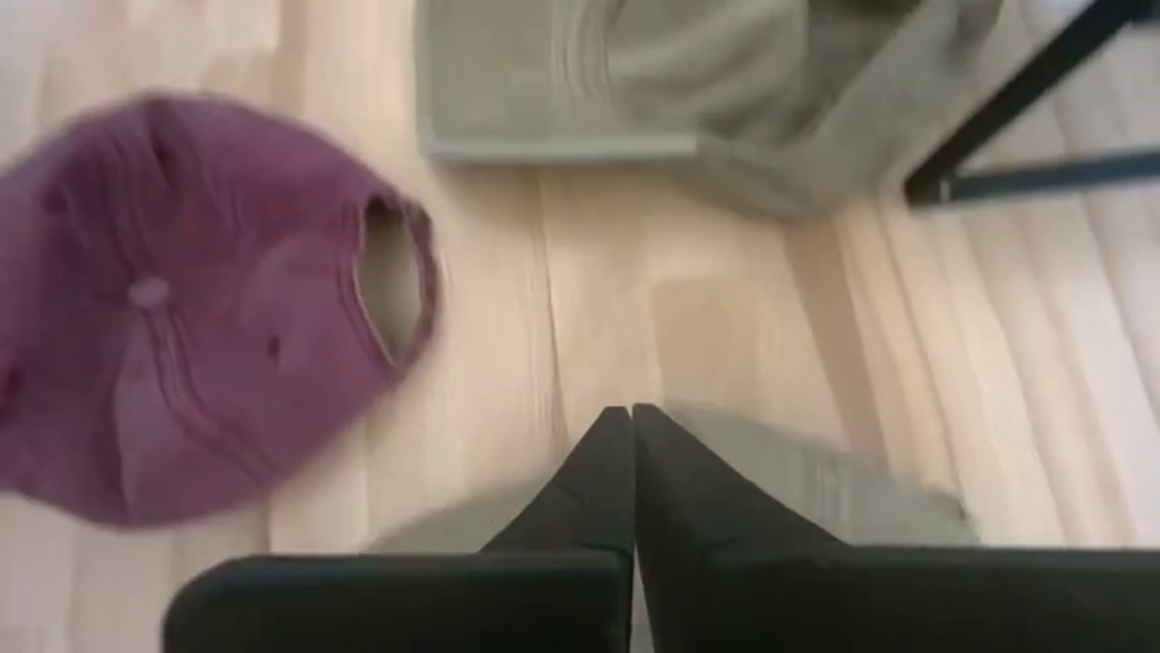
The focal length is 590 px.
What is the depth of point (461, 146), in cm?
26.4
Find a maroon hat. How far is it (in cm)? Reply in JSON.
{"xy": [194, 354], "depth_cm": 25.2}
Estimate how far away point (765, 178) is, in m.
0.245
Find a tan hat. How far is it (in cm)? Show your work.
Location: (774, 97)
Edges: (419, 108), (947, 108)
Span in pixels = 947 − 419 = 528 px
Real span ≈ 25.6 cm
Depth = focal length × real span ÷ span in pixels = 590 × 25.6 ÷ 528 = 28.6 cm
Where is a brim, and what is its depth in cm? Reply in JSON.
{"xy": [504, 109], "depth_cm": 30.2}
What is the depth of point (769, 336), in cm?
27.2
